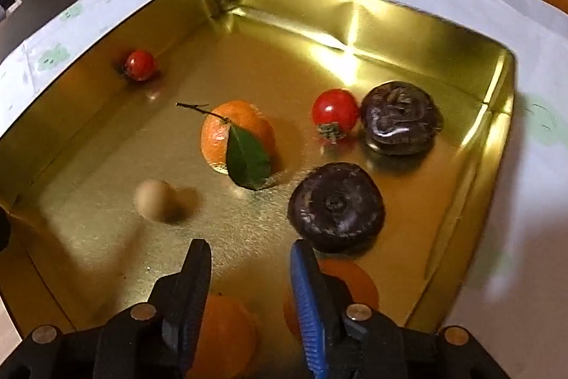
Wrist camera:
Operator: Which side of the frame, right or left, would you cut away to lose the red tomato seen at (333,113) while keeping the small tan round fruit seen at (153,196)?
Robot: right
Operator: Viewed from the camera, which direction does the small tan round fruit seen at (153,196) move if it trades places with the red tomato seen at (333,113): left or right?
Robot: right
